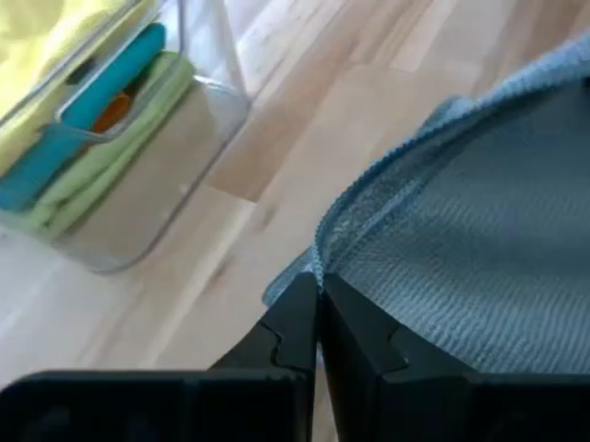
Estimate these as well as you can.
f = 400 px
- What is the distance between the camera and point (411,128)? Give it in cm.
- About 22.4 centimetres.
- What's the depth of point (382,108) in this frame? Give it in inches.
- About 9.3 inches.
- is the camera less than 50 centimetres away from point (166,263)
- Yes.
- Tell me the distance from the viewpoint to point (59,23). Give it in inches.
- About 9.5 inches.
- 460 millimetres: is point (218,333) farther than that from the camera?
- No.
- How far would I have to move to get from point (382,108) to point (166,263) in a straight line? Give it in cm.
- About 15.2 centimetres.
